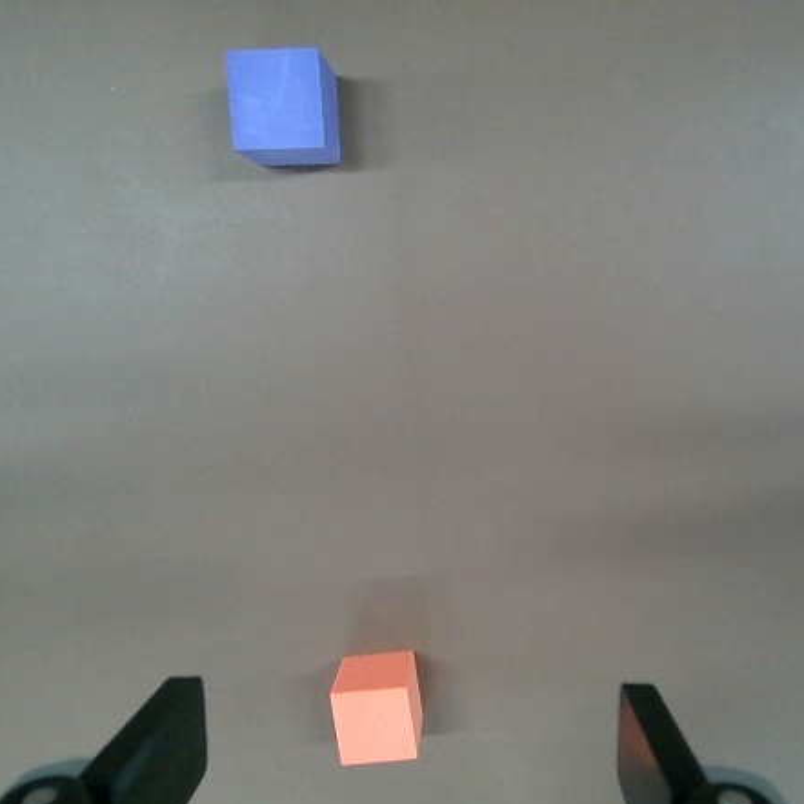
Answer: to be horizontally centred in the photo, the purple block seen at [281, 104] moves right.
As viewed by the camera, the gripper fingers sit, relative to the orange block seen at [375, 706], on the right.
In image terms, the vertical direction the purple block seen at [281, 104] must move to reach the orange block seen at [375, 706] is down.
